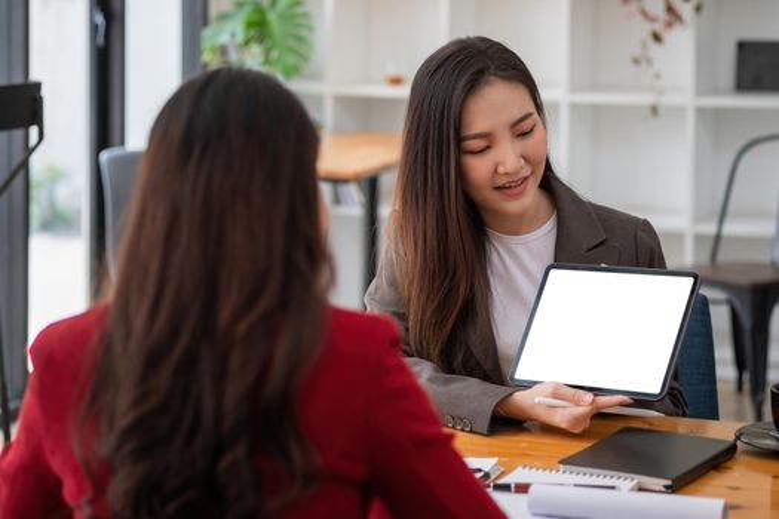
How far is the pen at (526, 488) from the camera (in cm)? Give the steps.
Edges: (489, 488), (617, 488)
Physical span across the line of sight ≈ 15.0 cm
Span in the image = 617 - 489 = 128 px
Focal length ≈ 1420 px
Distance from the camera = focal length · physical span / span in the image = 1420 · 15.0 / 128 = 166.4 cm
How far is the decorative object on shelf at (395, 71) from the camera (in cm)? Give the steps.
Edges: (393, 60), (393, 86)
Physical span across the line of sight ≈ 10.5 cm
Span in the image = 86 - 60 = 26 px
Distance from the camera = focal length · physical span / span in the image = 1420 · 10.5 / 26 = 573.5 cm
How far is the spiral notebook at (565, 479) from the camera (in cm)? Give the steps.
Edges: (496, 480), (637, 479)
Physical span across the line of sight ≈ 16.8 cm
Span in the image = √((637 - 496)² + (480 - 479)²) = 141 px
Distance from the camera = focal length · physical span / span in the image = 1420 · 16.8 / 141 = 169.2 cm
